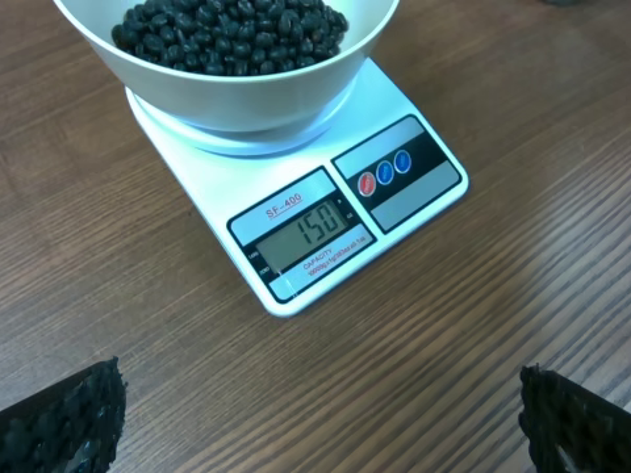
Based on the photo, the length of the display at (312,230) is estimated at 51 mm.
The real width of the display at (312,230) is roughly 20 mm.
